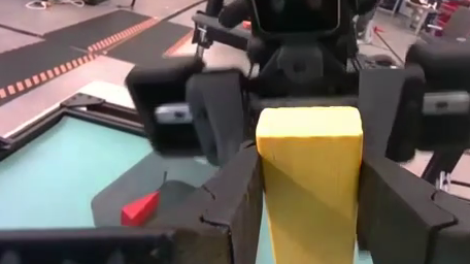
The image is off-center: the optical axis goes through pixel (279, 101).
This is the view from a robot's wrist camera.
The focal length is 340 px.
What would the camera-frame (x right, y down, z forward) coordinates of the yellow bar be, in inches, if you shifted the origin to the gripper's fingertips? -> (-0.1, -0.4, -0.8)
